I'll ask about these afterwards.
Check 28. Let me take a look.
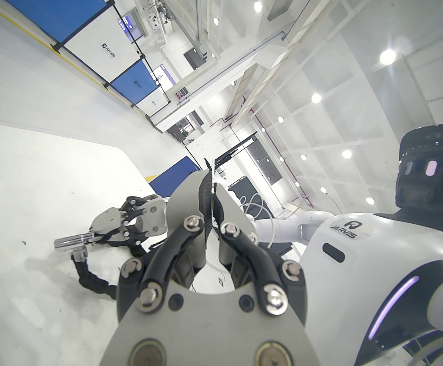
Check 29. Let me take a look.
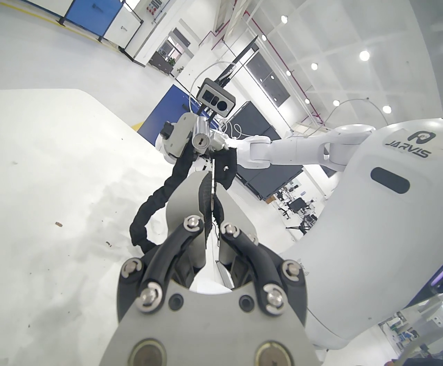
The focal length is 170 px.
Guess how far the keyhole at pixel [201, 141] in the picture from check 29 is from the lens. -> The distance from the camera to the keyhole at pixel [201, 141] in the picture from check 29 is 0.17 metres.
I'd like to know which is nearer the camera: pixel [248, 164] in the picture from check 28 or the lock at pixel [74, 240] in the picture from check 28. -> Out of pixel [248, 164] in the picture from check 28 and the lock at pixel [74, 240] in the picture from check 28, closest to the camera is the lock at pixel [74, 240] in the picture from check 28.
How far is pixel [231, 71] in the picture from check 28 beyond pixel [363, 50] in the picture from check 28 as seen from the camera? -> Taking pixel [363, 50] in the picture from check 28 as the reference, pixel [231, 71] in the picture from check 28 is farther away by 2.45 metres.
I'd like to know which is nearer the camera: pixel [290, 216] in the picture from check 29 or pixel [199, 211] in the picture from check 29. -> Of pixel [290, 216] in the picture from check 29 and pixel [199, 211] in the picture from check 29, the camera is closer to pixel [199, 211] in the picture from check 29.
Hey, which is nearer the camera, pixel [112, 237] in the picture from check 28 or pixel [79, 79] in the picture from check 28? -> Checking pixel [112, 237] in the picture from check 28 against pixel [79, 79] in the picture from check 28, the one with less depth is pixel [112, 237] in the picture from check 28.
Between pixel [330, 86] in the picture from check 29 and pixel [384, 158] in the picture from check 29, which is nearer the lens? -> When pixel [384, 158] in the picture from check 29 and pixel [330, 86] in the picture from check 29 are compared by distance to the camera, the closer is pixel [384, 158] in the picture from check 29.
